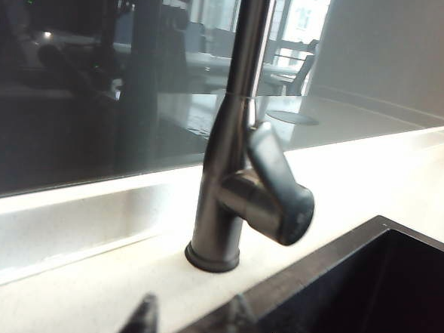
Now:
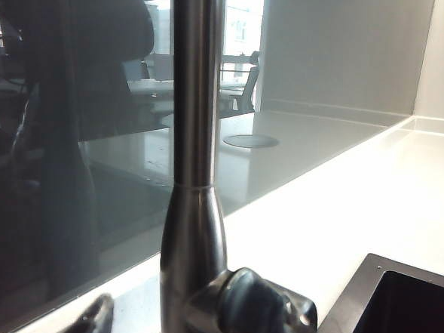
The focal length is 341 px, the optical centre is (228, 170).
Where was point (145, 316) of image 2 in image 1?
[184, 207]
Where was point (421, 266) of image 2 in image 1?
[423, 234]
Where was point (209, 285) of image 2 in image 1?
[237, 172]
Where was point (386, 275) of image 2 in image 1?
[388, 232]
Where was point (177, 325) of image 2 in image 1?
[210, 200]
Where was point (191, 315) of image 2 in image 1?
[221, 190]
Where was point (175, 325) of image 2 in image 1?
[208, 199]
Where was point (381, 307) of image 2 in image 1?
[379, 258]
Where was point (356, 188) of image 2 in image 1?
[383, 172]
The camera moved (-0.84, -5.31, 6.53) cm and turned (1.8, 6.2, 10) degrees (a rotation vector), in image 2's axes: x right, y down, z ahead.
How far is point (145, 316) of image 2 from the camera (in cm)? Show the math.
In image 1: (184, 207)
Lens distortion: small
Without the rotation = (184, 207) rotated by (-1.8, -6.2, -10) degrees = (154, 229)
Disparity in y = 229 − 316 = -87 px
Pixels from centre = 229 − 170 = 59 px
Depth = (focal length × move down − pixels from centre × move ahead) ÷ disparity = (341 × (-5.31) − 59 × 6.53) ÷ (-87) = (-1810.71 − 385.27) ÷ (-87) = -2195.98 ÷ (-87) = 25.2 cm
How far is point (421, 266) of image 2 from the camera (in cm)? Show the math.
In image 1: (423, 234)
Lens distortion: small
Without the rotation = (423, 234) rotated by (-1.8, -6.2, -10) degrees = (386, 211)
Disparity in y = 211 − 266 = -55 px
Pixels from centre = 211 − 170 = 41 px
Depth = (focal length × move down − pixels from centre × move ahead) ÷ disparity = (341 × (-5.31) − 41 × 6.53) ÷ (-55) = (-1810.71 − 267.73) ÷ (-55) = -2078.44 ÷ (-55) = 37.8 cm
